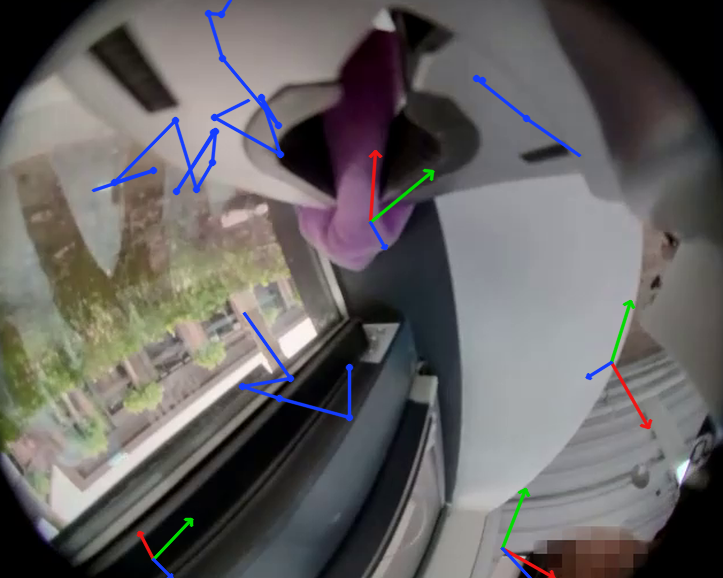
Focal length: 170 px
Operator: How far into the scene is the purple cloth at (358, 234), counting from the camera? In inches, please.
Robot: approx. 4.5 inches
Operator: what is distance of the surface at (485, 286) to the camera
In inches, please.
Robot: approx. 6.5 inches
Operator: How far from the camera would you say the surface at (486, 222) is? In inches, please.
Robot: approx. 5.6 inches
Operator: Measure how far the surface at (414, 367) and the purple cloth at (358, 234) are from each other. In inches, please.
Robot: approx. 5.5 inches
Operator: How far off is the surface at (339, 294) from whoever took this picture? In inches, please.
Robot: approx. 7.7 inches
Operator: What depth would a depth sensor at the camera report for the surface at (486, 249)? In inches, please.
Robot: approx. 6.0 inches
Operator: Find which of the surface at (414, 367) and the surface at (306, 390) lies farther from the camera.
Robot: the surface at (414, 367)
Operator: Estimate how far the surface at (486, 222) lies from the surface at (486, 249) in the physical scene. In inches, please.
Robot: approx. 1.1 inches
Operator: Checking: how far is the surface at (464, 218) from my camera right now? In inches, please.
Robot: approx. 5.9 inches
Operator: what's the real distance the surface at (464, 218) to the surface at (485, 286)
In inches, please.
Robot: approx. 3.0 inches
